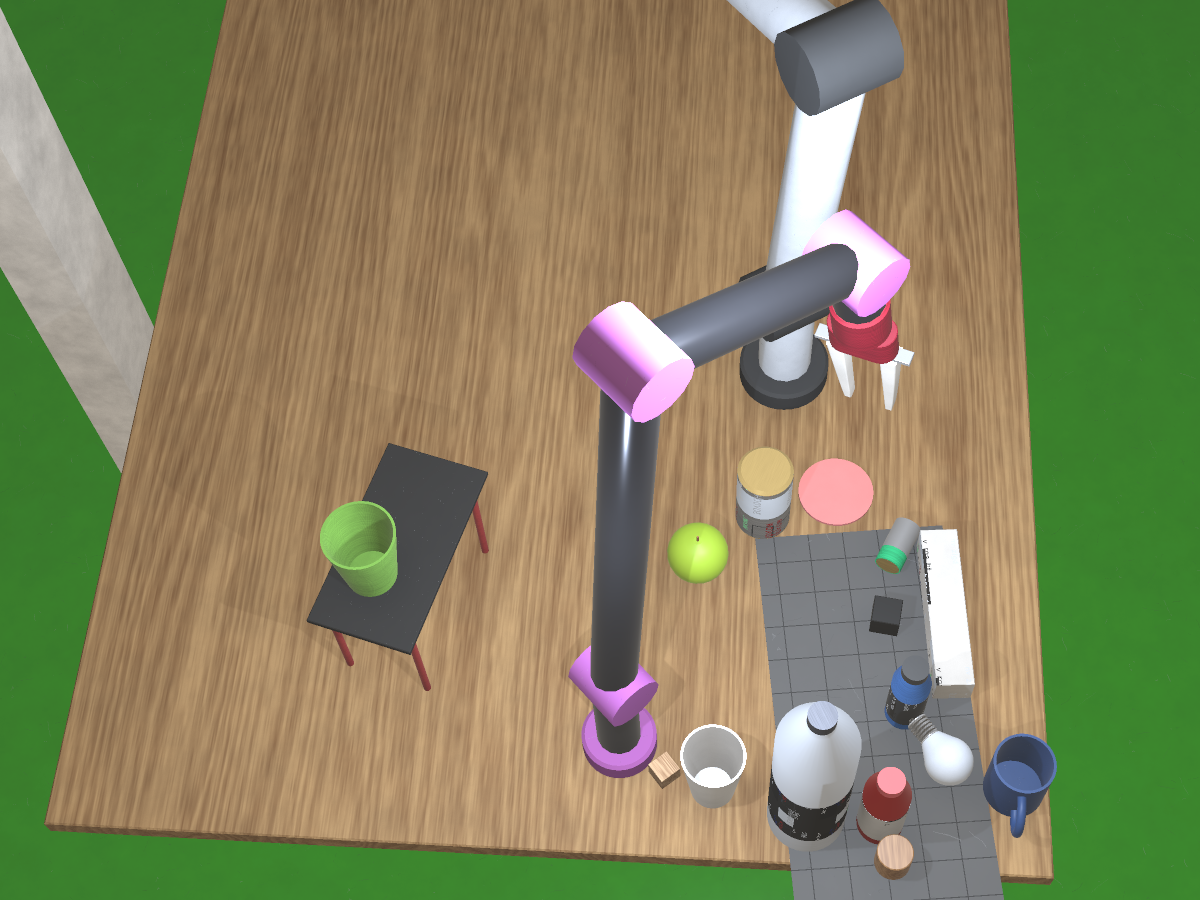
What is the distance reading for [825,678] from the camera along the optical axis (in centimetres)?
211.8

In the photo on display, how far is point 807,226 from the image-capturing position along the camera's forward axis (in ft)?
6.419

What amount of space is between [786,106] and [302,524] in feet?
2.949

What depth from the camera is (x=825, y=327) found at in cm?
176.4

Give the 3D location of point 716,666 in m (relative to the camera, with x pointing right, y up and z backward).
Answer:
(0.137, -0.255, -2.132)

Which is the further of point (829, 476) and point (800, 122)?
point (829, 476)

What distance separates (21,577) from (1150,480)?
1984 millimetres

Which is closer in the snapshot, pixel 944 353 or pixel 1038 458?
pixel 944 353

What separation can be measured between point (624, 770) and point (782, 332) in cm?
54.3

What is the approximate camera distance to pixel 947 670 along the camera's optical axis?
2071mm

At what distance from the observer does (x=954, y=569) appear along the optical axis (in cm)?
213.1

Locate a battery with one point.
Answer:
(897, 545)

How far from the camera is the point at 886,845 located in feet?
6.492

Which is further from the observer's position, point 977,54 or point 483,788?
point 977,54

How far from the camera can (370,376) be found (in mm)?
2349

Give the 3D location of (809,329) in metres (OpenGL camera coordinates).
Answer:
(0.254, 0.146, -2.193)

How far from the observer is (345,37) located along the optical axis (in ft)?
8.638

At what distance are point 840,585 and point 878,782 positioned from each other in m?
0.328

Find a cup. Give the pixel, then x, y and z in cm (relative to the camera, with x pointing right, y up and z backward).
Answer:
[362, 545], at (-26.5, -10.7, -202.0)
